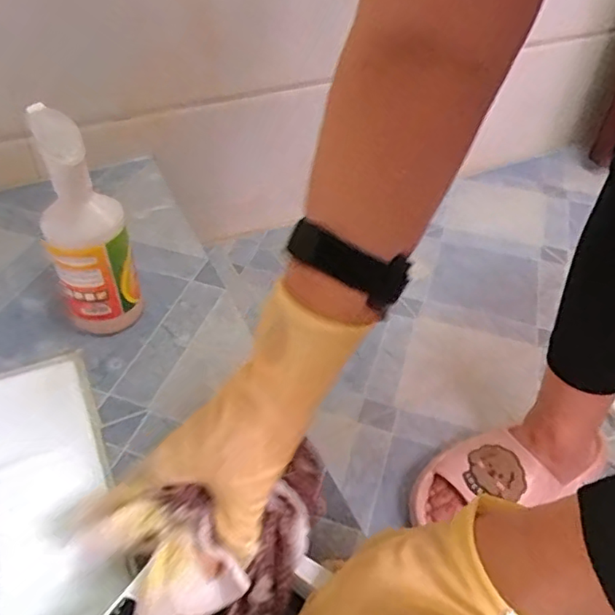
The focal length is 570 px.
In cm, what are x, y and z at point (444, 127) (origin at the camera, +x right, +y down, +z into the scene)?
(7.0, -9.3, 29.1)

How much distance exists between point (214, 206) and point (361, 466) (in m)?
0.460

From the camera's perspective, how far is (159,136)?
0.806 m

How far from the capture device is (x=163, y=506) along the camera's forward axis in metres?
0.366

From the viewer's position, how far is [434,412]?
2.430 ft

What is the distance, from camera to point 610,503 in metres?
0.675

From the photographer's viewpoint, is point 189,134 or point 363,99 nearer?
point 363,99

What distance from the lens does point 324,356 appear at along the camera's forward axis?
0.315 metres

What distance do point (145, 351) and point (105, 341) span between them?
0.044 metres

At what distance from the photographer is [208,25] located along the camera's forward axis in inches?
34.76

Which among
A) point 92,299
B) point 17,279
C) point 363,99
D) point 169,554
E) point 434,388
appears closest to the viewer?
point 363,99

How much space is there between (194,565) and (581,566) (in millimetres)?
213

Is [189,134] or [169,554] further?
[189,134]

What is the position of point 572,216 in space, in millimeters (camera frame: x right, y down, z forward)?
(521, -179, 1116)

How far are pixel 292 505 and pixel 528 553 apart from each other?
14.3cm

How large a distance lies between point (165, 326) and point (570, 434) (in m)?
0.433

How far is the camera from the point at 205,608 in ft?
1.098

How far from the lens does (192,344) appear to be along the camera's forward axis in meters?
0.578

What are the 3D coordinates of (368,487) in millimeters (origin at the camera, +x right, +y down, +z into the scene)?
(70, 209, 662)

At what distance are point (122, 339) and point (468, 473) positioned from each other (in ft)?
1.283

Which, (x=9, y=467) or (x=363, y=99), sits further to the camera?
(x=9, y=467)

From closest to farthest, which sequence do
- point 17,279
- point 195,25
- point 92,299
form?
point 92,299 → point 17,279 → point 195,25

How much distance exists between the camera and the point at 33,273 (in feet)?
2.154
